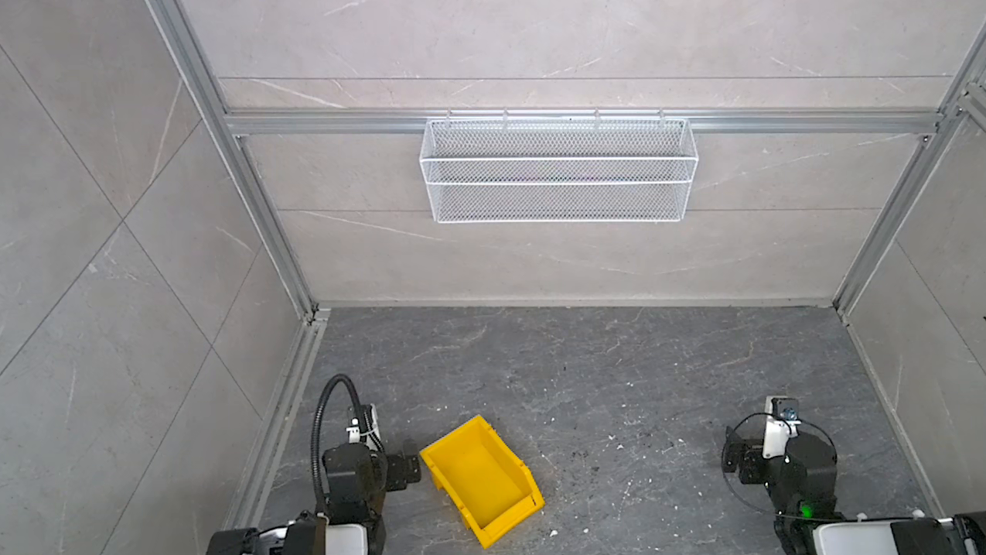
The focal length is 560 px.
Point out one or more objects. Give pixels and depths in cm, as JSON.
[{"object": "yellow plastic bin", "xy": [499, 491], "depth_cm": 95.9}, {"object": "white wire mesh basket", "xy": [493, 176], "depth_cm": 90.5}]
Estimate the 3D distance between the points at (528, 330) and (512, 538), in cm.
45.3
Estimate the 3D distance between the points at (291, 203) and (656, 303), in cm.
77.3
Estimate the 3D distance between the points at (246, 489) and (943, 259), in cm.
129.4
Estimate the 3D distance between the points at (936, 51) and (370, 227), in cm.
101.1
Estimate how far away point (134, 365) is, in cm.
75.5
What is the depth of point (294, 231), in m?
1.126
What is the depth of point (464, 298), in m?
1.271
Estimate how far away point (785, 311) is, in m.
1.236
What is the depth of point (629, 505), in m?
0.939
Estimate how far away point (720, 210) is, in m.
1.081
